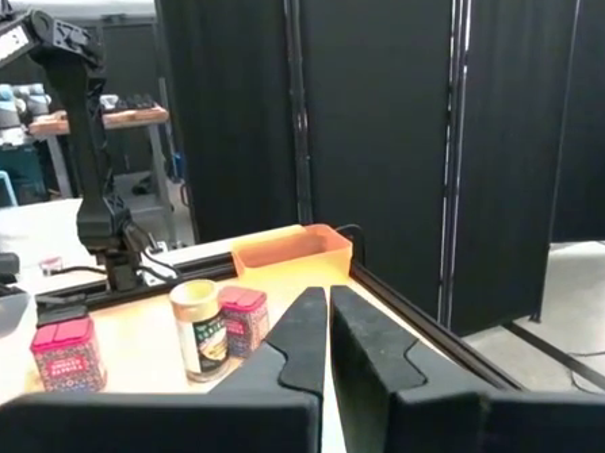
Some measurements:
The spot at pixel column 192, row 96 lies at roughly 1.52 m from the camera.
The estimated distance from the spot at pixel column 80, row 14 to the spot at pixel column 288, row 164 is 3.58 m.
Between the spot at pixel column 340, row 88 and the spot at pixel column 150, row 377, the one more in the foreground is the spot at pixel column 150, row 377.
